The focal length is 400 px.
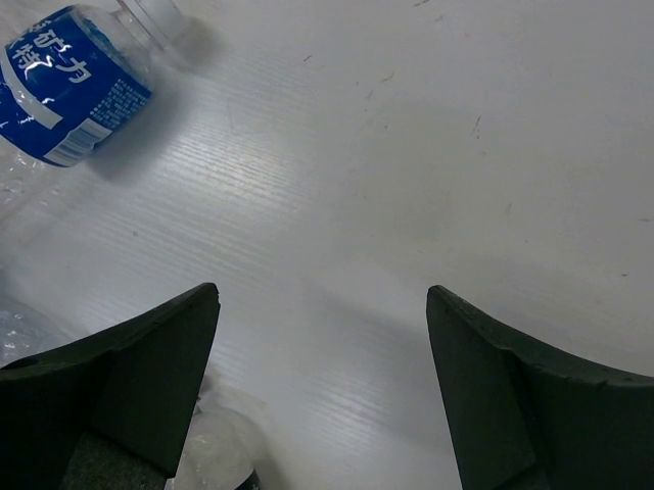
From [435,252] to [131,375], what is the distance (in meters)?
0.201

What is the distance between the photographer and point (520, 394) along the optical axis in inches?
2.85

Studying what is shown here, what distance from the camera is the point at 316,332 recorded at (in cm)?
26.1

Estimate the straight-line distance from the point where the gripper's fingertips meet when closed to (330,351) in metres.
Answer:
0.123

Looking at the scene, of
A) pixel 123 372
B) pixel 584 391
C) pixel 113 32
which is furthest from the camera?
pixel 113 32

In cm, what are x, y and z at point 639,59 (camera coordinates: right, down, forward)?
(18.8, -11.4, 24.7)

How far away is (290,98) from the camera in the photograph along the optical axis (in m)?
0.256

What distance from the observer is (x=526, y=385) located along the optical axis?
70mm

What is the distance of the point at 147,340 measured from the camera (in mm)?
96

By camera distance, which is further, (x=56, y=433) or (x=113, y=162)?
(x=113, y=162)

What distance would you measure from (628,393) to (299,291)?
223 millimetres

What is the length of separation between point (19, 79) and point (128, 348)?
0.627ft

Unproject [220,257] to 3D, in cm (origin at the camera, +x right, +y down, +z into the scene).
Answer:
(-7.6, 1.0, 26.2)

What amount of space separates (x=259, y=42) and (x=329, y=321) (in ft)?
0.608

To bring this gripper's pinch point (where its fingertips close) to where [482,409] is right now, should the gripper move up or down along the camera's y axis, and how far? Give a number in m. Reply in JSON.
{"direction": "down", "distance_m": 0.020}

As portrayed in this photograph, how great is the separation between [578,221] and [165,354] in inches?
9.85

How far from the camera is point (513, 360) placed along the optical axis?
7.9 cm

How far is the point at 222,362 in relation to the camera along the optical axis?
10.39 inches

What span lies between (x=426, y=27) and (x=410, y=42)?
0.55 inches

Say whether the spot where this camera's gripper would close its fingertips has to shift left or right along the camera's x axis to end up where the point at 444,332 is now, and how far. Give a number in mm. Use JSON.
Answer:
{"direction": "right", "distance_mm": 40}

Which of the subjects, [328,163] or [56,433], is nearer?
[56,433]

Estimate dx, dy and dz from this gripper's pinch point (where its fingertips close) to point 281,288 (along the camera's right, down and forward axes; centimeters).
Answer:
(-3.0, 1.1, 11.1)

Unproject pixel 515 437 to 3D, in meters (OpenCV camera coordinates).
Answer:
(0.034, 0.037, 0.075)

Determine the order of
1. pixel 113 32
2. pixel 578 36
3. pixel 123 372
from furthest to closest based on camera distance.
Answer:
pixel 578 36 → pixel 113 32 → pixel 123 372

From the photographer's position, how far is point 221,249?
26.1 cm

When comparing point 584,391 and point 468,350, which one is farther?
point 468,350

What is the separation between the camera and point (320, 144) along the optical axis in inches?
10.10
